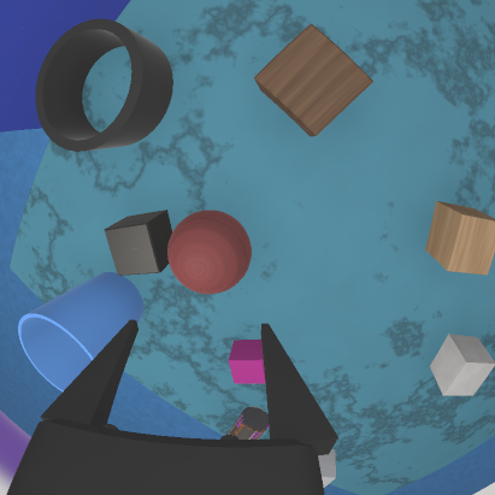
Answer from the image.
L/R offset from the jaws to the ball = Right by 0.4 cm.
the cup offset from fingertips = Left by 8.5 cm / down by 2.6 cm / forward by 2.8 cm.
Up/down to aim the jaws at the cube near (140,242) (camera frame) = Up.
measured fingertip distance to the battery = 19.0 cm.
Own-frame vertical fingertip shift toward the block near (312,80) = Up.
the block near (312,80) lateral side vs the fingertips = Right.
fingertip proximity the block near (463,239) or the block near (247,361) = The block near (247,361).
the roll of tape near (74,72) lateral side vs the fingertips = Left.
